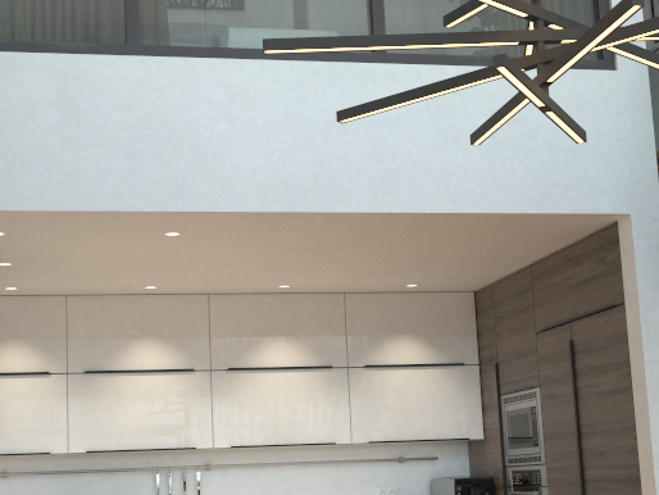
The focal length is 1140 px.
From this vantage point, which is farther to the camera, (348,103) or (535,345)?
(535,345)

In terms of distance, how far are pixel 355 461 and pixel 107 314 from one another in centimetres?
184

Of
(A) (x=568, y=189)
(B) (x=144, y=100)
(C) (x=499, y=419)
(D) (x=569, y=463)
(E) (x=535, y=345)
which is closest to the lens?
(B) (x=144, y=100)

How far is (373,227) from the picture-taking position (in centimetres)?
540

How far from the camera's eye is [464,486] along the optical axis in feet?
22.7

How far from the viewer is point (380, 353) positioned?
23.4ft

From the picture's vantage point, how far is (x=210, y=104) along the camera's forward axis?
504cm

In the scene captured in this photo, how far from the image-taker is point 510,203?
17.3ft

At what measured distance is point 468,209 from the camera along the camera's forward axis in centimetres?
521

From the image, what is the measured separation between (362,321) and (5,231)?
270cm

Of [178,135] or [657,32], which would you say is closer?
[657,32]

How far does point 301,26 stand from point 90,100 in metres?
1.04

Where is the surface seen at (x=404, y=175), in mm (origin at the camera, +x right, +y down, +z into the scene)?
(336, -325, 5170)

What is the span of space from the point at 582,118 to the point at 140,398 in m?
3.06

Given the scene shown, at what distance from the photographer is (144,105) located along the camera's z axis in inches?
195

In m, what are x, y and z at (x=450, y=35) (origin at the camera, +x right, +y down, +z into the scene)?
(0.26, -0.46, 2.49)

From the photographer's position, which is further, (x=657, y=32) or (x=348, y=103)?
(x=348, y=103)

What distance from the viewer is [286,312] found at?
23.1 feet

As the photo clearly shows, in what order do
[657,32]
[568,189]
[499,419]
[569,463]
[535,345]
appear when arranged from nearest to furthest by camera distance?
[657,32], [568,189], [569,463], [535,345], [499,419]

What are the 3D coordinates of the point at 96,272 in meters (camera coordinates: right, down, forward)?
(-1.27, 0.14, 6.14)

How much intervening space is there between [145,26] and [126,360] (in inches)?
94.3

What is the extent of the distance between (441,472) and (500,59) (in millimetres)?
5500

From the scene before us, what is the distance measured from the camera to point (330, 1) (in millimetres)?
5319
